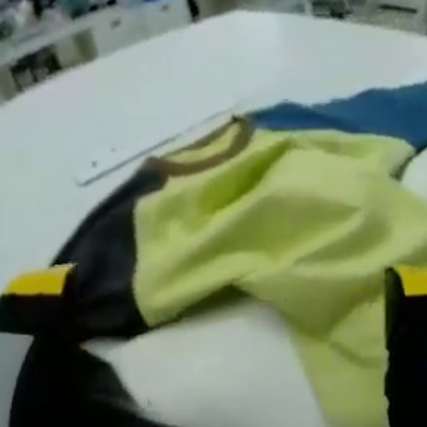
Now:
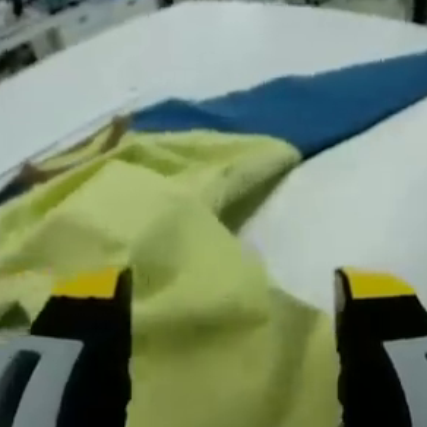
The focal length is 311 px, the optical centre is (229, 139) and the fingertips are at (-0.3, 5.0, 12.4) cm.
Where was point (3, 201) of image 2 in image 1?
[135, 193]
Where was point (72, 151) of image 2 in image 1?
[201, 145]
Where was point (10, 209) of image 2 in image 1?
[167, 200]
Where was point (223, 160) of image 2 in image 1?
[370, 153]
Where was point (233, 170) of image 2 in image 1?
[386, 160]
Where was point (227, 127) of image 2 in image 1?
[348, 128]
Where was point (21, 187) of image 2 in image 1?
[153, 180]
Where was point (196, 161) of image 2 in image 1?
[344, 155]
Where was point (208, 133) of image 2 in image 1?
[338, 132]
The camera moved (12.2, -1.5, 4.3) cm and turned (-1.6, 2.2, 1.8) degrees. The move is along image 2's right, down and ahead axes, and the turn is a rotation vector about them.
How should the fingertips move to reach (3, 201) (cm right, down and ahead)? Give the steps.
In image 1: (135, 193)
Lens distortion: too large to triangulate
Depth ≈ 24.4 cm
Right of the camera ≈ -22.4 cm
Down from the camera ≈ 6.1 cm
From the fingertips = (right, down, depth) - fingertips = (-22.4, 6.1, 24.4) - (-0.3, 5.0, 12.4) = (-22.1, 1.1, 12.0) cm
Would the fingertips close on that exact spot? no
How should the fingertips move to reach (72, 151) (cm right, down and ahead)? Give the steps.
In image 1: (201, 145)
Lens distortion: too large to triangulate
Depth ≈ 30.0 cm
Right of the camera ≈ -16.7 cm
Down from the camera ≈ 1.3 cm
From the fingertips = (right, down, depth) - fingertips = (-16.7, 1.3, 30.0) - (-0.3, 5.0, 12.4) = (-16.4, -3.7, 17.6) cm
Would the fingertips close on that exact spot? no
